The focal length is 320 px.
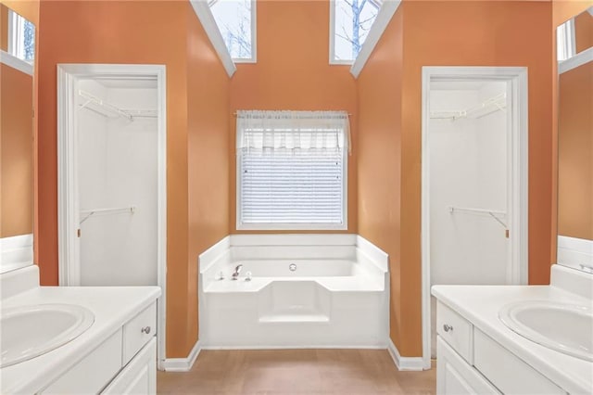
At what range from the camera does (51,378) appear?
2.71 ft

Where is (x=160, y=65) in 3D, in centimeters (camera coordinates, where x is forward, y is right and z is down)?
(227, -95, -92)

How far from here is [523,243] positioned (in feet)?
7.41

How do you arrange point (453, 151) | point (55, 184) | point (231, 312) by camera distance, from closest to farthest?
point (55, 184) → point (231, 312) → point (453, 151)

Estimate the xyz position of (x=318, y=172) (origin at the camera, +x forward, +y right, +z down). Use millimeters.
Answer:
(3766, 253, -285)

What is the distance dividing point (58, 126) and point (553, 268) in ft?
9.69

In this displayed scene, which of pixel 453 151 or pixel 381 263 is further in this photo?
pixel 453 151

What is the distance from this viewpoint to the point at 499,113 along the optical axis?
294 cm

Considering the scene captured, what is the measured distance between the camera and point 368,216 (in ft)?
10.6

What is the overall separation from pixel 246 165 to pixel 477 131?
8.09 feet

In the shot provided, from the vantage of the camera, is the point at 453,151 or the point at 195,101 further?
the point at 453,151

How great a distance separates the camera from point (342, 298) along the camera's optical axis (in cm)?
266

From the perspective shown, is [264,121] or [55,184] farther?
[264,121]

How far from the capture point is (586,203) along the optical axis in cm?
134

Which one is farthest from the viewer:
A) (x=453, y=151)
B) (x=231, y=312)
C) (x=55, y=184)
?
(x=453, y=151)

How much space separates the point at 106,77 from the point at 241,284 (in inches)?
74.5

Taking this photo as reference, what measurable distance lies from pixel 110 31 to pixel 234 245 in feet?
7.54

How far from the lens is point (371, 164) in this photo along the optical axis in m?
3.12

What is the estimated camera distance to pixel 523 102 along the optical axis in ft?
7.42

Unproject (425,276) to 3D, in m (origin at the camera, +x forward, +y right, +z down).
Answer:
(2.32, 0.93, 0.57)

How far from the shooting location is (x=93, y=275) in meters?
2.94

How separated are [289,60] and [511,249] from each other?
2.87m

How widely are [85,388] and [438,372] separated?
1383 millimetres
